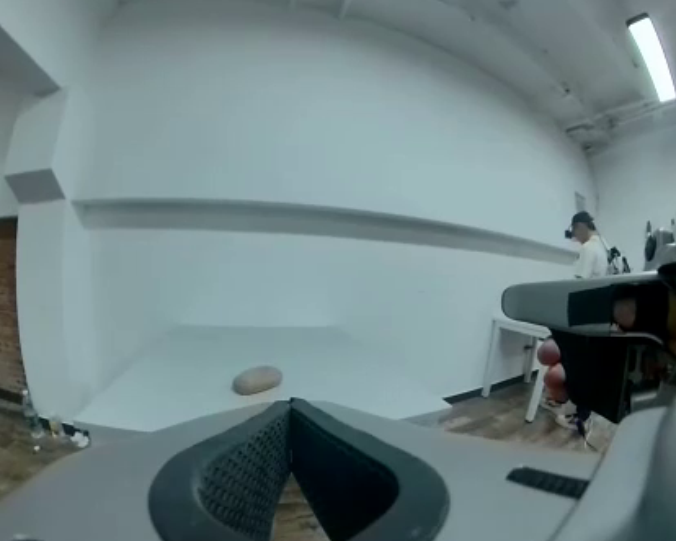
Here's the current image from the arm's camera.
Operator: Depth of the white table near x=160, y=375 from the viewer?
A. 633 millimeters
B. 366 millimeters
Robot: A. 633 millimeters
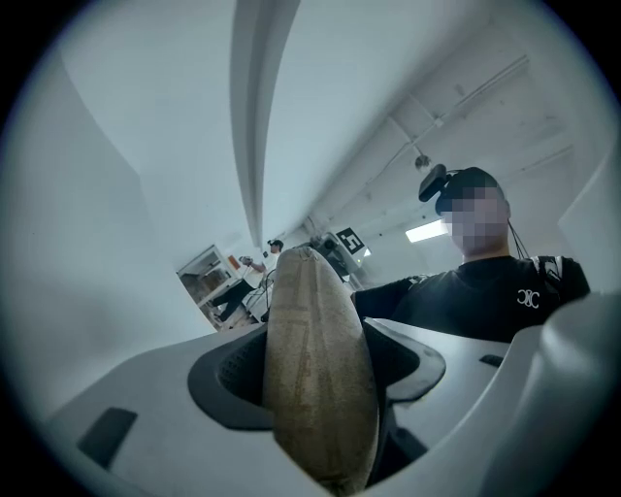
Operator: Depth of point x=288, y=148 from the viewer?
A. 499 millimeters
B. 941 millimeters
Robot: B. 941 millimeters
